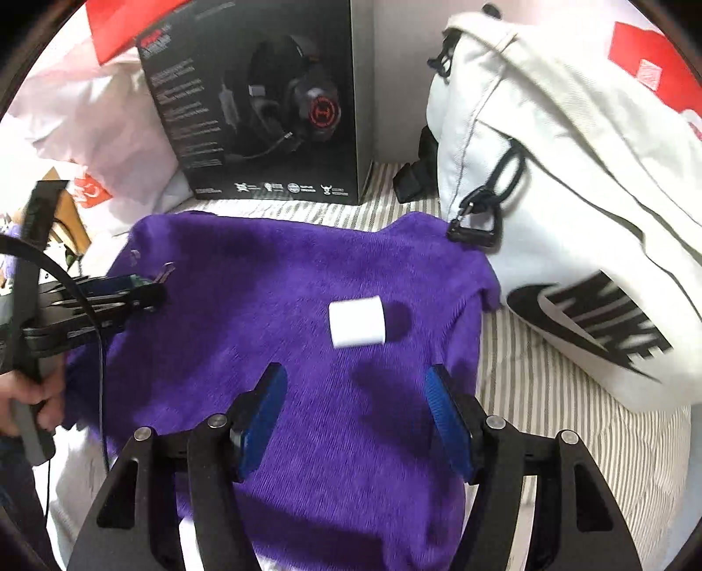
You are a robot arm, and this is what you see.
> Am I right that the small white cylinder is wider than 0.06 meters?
no
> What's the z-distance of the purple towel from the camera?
approximately 0.130 meters
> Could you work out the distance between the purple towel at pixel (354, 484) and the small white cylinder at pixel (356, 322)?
approximately 0.098 meters
